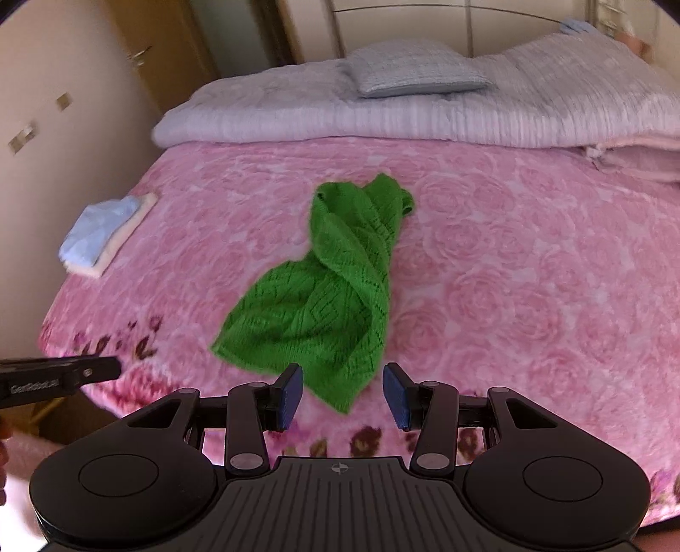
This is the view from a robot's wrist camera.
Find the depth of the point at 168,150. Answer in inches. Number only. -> 41.3
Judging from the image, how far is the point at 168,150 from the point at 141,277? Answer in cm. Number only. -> 67.9
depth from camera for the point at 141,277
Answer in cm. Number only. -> 68.0
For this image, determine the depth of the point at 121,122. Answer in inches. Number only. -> 55.8
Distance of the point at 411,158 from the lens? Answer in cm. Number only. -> 73.1
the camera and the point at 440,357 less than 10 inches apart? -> No
